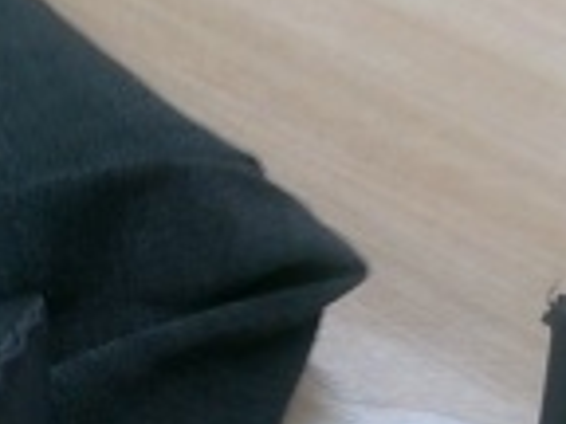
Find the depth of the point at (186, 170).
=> Approx. 15.2 cm.
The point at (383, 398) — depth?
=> Approx. 15.3 cm.
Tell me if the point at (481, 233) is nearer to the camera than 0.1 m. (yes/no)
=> No.
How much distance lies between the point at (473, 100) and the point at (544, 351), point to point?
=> Approx. 5.8 cm.
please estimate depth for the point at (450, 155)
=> Approx. 18.1 cm.
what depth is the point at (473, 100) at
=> Approx. 18.9 cm.
